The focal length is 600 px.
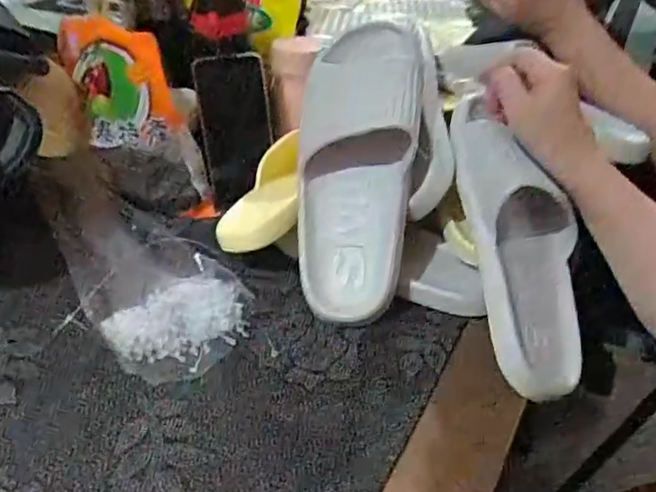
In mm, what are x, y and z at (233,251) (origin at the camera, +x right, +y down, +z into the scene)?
(-90, 5, 580)

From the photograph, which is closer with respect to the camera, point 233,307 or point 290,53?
point 233,307

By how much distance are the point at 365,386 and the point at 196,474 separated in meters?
0.149

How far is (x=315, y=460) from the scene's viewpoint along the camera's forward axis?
437mm

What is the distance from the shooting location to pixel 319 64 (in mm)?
564

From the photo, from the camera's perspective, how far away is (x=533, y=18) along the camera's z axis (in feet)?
2.357

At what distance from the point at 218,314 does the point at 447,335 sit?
0.203m

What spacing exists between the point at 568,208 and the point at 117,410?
0.421 metres

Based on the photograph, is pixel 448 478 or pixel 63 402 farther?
pixel 63 402

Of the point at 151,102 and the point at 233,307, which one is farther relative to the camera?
the point at 151,102

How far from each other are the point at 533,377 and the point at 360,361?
0.465ft

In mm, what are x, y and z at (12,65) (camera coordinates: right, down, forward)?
(-318, -182, 609)

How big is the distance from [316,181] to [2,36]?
0.368 metres

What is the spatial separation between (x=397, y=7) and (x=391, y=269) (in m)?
0.663

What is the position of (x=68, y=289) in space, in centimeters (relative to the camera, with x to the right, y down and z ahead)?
(-22.8, 3.8, 53.0)

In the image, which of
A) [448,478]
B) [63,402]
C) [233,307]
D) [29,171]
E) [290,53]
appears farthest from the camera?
[290,53]

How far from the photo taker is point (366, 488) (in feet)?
1.376

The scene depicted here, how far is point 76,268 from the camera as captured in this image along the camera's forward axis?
546mm

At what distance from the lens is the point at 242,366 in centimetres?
50.3

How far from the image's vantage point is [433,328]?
543 mm

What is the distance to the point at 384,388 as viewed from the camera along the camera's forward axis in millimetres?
495

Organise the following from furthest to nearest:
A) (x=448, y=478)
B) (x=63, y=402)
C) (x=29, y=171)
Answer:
(x=29, y=171)
(x=63, y=402)
(x=448, y=478)

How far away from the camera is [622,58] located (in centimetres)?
80.0
